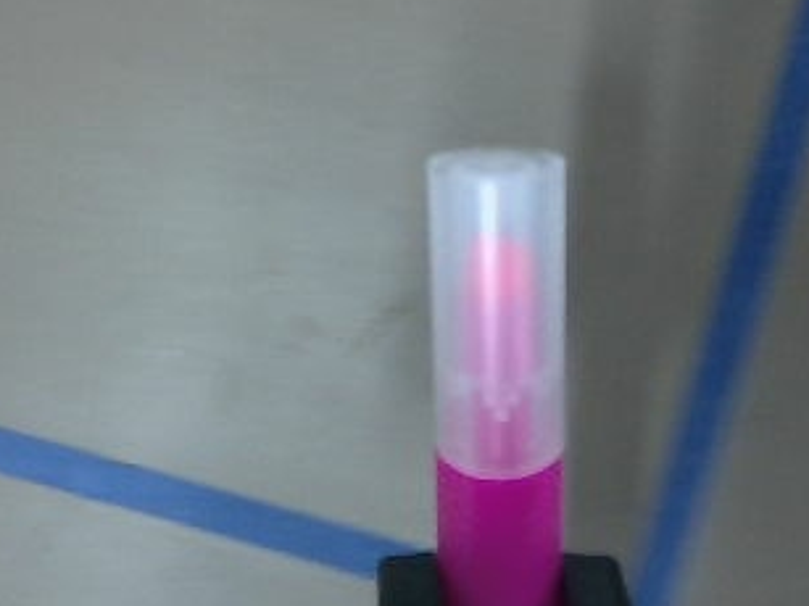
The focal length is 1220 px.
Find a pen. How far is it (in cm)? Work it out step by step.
Pixel: (496, 201)
Opposite edges: (438, 486), (559, 486)
Span in the image = 559 - 438 = 121 px
Physical span ~ 1.5 cm
Distance = focal length * physical span / span in the image = 1220 * 1.5 / 121 = 15.1 cm
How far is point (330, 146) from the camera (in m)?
0.261
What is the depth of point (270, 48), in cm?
26.0
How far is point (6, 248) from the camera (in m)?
0.270
